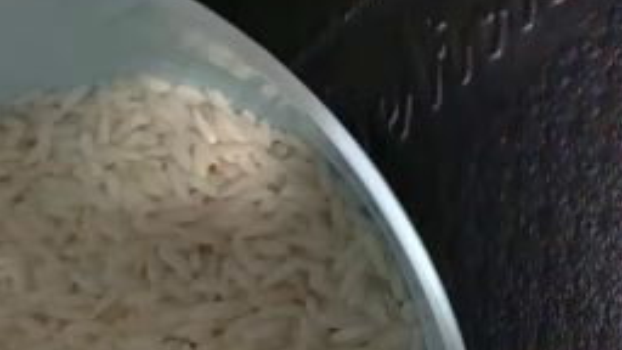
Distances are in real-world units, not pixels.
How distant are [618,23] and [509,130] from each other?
0.024 metres

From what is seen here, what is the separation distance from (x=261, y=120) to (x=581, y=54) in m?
0.050

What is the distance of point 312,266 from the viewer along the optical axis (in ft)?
0.378

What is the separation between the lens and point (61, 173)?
127 millimetres

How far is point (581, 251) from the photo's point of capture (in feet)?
0.387

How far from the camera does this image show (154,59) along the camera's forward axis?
122 mm

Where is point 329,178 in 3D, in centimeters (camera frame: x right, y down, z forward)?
(0.3, 0.0, 11.5)

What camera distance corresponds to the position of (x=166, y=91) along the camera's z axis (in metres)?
0.123

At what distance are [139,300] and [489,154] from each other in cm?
5.6

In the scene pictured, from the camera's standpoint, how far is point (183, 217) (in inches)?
4.79

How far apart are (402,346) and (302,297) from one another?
0.052 ft

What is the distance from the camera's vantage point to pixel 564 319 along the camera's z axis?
0.119m

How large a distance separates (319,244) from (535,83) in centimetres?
4.2

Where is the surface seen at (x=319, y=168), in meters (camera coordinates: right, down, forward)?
(0.002, -0.001, 0.116)

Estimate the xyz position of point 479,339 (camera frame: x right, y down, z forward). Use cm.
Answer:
(2.7, 2.6, 12.3)

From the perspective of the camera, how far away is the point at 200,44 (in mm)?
118

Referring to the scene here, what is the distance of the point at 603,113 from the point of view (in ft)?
0.383
